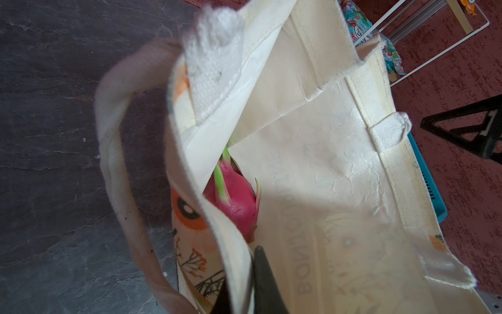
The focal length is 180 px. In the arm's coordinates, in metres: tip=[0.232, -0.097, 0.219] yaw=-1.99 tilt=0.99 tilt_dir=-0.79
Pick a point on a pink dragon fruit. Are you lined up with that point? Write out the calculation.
Pink dragon fruit: pixel (229, 191)
Where the gripper would land if it went straight down: (177, 248)
Gap right in the image ≈ 0.038 m
Gap up in the image ≈ 0.064 m
Image right, in the arm's axes = (cos(yaw), sin(yaw)) = (cos(-1.99), sin(-1.99)) = (-0.407, -0.913)
Image up, in the arm's axes = (-sin(yaw), cos(yaw)) = (0.913, -0.407)
Move = gap right * image right + gap up * image up = 0.038 * (-0.407, -0.913) + 0.064 * (0.913, -0.407) = (0.043, -0.061) m
Goal = tip + move = (0.232, -0.097) + (0.043, -0.061) = (0.275, -0.158) m
Length of the move = sqrt(0.043^2 + (-0.061)^2) = 0.075 m
Lined up (within 0.02 m)? 0.075 >= 0.02, so no
